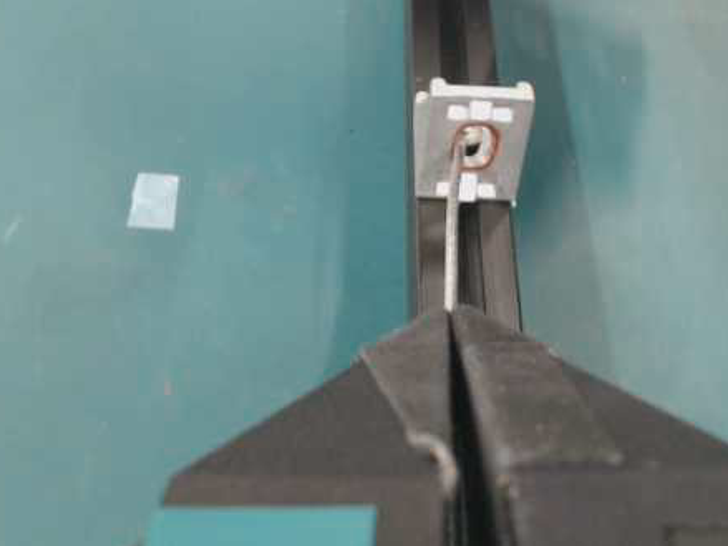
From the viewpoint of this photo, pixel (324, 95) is 29 cm away.
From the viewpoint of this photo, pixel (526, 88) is 20 cm away.
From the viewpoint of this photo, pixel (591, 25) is 32 cm away.
